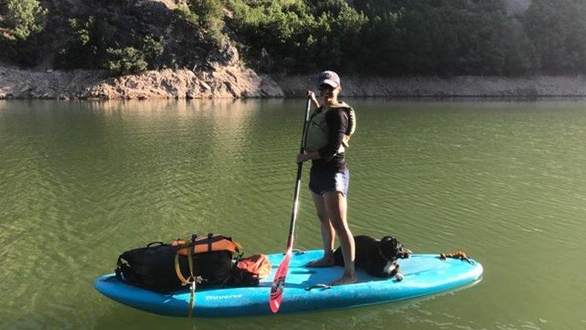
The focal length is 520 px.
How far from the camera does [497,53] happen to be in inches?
2707

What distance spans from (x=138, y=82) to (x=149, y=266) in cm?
5243

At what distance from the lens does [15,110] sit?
123 ft

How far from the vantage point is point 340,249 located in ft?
24.6

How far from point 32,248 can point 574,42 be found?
79008mm

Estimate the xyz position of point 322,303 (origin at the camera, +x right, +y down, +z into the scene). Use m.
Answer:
(0.38, 1.79, 6.68)

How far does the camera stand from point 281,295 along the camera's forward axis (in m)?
6.49

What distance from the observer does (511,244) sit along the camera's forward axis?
9.67m

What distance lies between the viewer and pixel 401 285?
6.98m

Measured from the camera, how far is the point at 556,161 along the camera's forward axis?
18484 mm

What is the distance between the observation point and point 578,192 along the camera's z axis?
13.7m

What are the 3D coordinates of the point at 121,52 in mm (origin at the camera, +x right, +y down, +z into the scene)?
(-18488, -12109, 55719)

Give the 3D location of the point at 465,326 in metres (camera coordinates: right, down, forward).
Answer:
(2.18, 2.04, 6.54)

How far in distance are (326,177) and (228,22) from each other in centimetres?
6330

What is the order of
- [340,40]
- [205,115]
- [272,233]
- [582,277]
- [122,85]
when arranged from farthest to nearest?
[340,40]
[122,85]
[205,115]
[272,233]
[582,277]

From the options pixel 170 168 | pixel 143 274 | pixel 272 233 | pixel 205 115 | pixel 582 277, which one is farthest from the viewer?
pixel 205 115

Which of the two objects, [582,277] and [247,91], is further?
[247,91]

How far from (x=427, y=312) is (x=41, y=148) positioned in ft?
60.5

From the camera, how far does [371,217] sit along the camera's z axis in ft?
38.2

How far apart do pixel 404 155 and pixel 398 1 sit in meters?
64.4

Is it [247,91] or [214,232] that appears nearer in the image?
[214,232]

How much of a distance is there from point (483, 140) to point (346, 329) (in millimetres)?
19554
